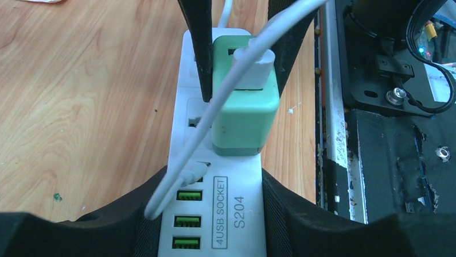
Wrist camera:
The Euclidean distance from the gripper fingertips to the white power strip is 0.05 meters.
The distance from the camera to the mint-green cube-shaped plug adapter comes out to 0.10 meters.
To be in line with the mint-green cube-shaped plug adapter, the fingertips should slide 0.01 meters to the right.
